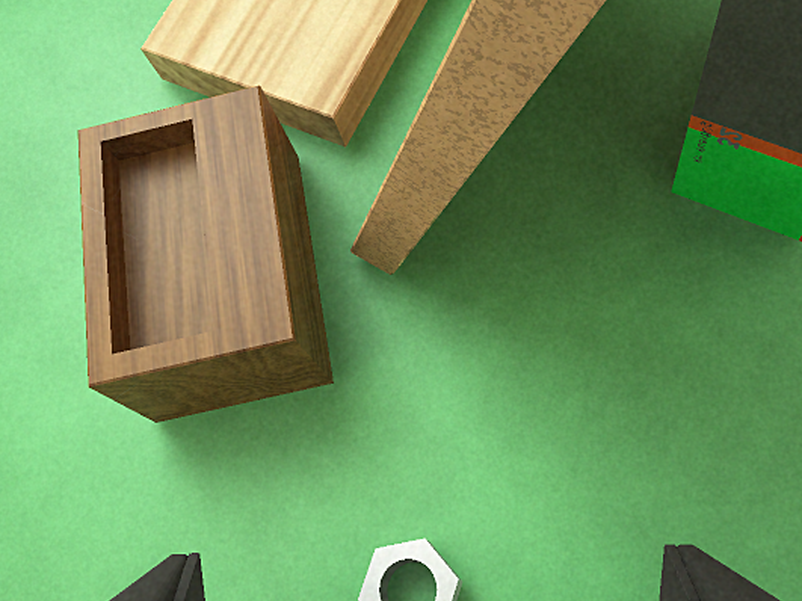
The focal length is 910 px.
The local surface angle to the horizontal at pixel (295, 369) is 90 deg.
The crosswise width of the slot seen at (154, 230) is 2.3 cm.
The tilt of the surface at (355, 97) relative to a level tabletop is 89 deg.
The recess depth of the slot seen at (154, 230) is 1.0 cm.
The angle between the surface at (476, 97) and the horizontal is 90 deg.
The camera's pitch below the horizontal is 68 deg.
